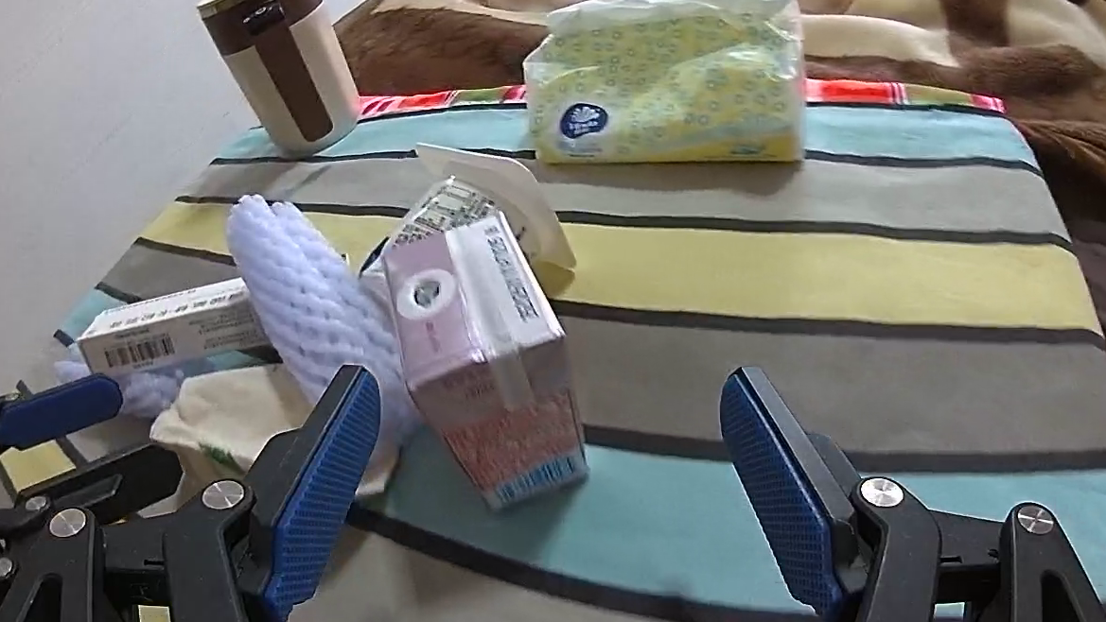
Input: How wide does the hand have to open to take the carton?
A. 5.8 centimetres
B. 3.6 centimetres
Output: B
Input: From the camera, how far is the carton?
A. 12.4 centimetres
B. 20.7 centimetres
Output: A
